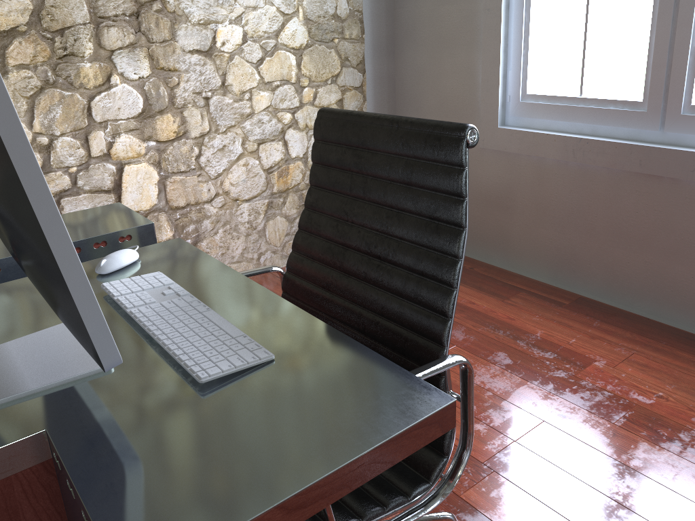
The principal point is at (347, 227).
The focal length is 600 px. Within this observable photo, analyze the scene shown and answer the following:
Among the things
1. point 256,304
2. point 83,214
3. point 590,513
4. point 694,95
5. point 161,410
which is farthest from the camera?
point 694,95

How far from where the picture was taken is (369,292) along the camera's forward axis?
3.84 ft

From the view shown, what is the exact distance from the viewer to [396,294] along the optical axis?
112 centimetres

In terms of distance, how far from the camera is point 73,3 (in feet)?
7.47

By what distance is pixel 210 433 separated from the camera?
72 cm

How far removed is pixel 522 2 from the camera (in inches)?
107

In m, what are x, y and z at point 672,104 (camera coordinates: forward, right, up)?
(2.30, 1.24, 0.47)

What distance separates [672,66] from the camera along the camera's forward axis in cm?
227

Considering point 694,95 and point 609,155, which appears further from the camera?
point 609,155

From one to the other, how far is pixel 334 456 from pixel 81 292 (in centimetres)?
34

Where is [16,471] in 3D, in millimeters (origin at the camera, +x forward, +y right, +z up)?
(736, -405, -299)

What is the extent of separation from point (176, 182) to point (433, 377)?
1.94 meters

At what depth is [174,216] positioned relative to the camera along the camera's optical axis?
2.73 m

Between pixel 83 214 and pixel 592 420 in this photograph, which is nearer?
pixel 83 214

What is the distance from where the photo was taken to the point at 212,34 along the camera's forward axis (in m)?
2.64

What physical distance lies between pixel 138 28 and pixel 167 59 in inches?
6.5

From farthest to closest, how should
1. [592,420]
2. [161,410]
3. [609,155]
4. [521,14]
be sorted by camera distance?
[521,14], [609,155], [592,420], [161,410]

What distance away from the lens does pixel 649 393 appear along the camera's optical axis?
1.97 metres

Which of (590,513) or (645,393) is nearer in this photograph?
(590,513)

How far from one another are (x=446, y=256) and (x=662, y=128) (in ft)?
5.76

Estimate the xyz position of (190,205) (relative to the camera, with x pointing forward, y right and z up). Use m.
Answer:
(2.76, -0.72, 0.10)

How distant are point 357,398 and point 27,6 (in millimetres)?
2104

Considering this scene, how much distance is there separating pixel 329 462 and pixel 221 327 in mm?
356
